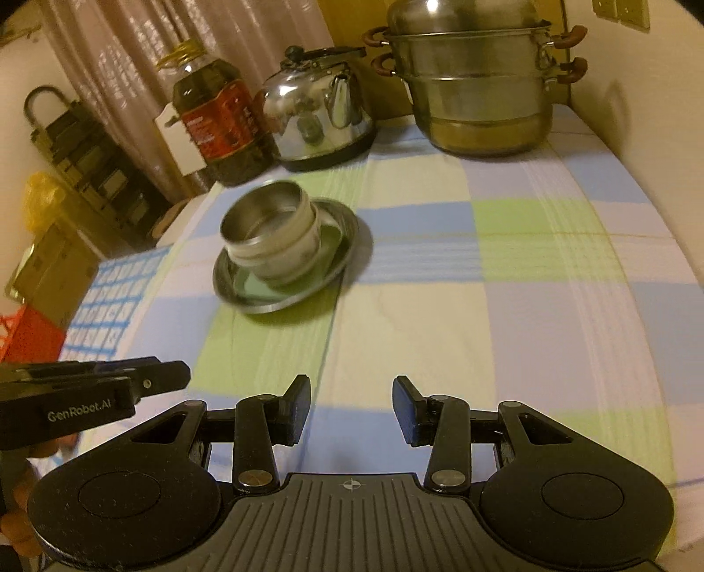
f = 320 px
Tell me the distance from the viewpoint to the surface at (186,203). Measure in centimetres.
195.3 cm
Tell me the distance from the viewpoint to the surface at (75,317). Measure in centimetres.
119.7 cm
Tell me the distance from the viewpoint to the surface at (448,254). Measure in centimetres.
37.2 cm
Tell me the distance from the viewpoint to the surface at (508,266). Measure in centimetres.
33.4 cm
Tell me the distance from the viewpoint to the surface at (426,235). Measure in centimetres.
40.3 cm
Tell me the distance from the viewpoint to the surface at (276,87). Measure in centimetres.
50.8 cm
